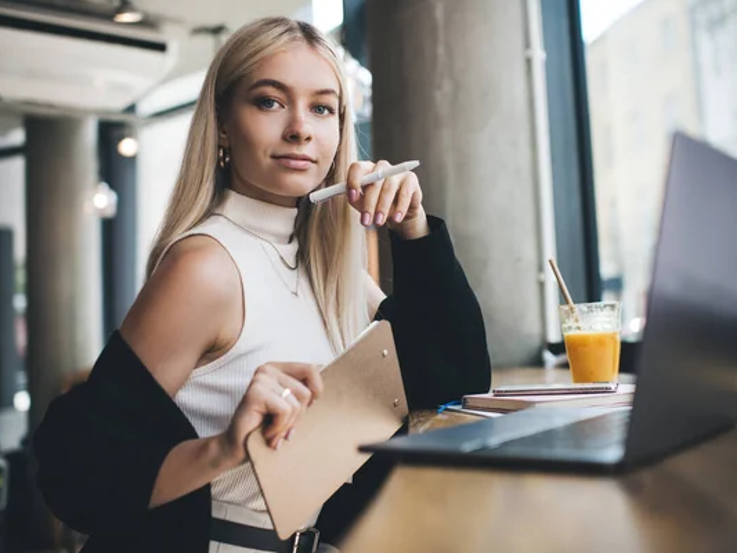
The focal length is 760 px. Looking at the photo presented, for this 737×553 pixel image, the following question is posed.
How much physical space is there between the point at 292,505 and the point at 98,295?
6061 millimetres

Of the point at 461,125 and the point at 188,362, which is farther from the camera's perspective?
the point at 461,125

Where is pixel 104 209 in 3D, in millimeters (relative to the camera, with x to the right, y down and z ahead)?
(-2160, -548, 6182)

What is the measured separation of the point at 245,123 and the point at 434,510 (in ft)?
2.77

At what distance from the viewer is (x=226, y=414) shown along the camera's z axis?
1113 mm

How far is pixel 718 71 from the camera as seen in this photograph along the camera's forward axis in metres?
2.41

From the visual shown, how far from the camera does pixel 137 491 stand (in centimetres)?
92

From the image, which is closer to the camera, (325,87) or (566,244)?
(325,87)

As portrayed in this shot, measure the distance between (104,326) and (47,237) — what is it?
1.06 metres

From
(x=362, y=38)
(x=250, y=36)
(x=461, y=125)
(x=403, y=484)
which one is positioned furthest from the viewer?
(x=362, y=38)

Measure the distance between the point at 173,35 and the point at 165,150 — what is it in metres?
1.85

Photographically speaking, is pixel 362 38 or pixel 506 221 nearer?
pixel 506 221

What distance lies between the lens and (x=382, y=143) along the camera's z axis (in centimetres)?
250

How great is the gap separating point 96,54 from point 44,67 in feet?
1.21

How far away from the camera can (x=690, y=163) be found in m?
0.58

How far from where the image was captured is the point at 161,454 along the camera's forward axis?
945 millimetres

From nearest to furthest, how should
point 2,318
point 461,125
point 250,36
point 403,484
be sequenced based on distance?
point 403,484 < point 250,36 < point 461,125 < point 2,318

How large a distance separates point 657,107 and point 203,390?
2053 mm

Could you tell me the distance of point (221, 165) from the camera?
137cm

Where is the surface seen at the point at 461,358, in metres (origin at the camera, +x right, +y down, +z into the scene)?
(0.17, 0.15, 1.41)

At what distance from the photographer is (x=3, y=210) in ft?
27.8

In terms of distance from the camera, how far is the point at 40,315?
20.4ft

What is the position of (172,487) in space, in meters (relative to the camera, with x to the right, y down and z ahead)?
(-0.24, 0.26, 0.94)
